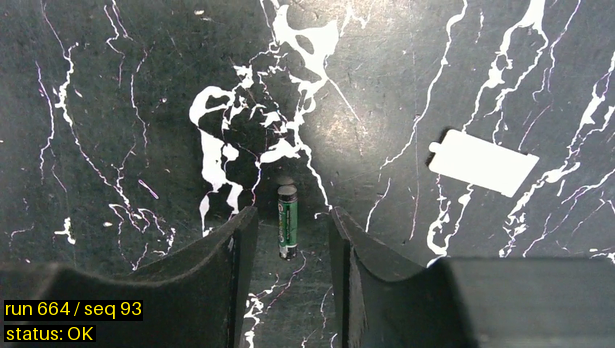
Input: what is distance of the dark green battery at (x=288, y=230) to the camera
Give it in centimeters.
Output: ~16.8 centimetres
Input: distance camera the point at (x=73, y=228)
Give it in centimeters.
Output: ~15.6 centimetres
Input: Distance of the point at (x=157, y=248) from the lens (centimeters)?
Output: ~16.8 centimetres
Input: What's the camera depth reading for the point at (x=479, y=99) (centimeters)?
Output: ~15.5 centimetres
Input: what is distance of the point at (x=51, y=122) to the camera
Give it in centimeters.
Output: ~13.1 centimetres
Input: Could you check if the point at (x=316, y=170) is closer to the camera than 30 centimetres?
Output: yes
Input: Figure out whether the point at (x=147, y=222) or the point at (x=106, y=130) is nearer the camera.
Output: the point at (x=106, y=130)
